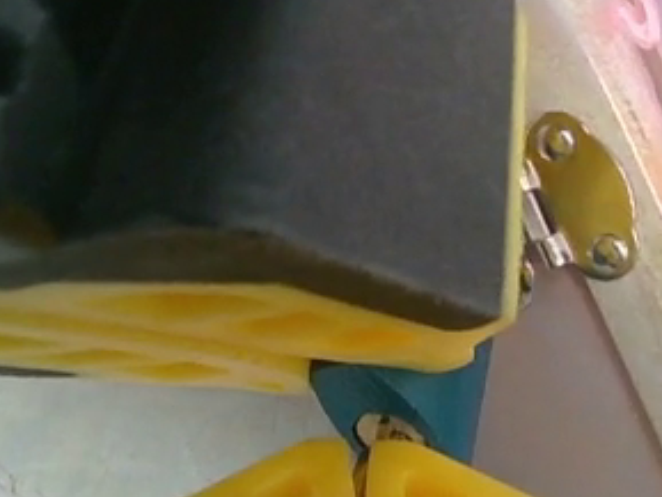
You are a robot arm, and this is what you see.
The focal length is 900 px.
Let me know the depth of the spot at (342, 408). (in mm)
Approximately 92 mm
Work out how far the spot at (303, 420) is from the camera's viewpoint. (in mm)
Approximately 174 mm
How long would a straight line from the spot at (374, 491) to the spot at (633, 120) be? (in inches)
Approximately 2.4 in
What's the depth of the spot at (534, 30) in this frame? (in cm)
Approximately 11.5 cm
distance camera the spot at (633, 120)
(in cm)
Approximately 11.4 cm
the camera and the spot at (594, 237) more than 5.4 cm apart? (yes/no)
Yes
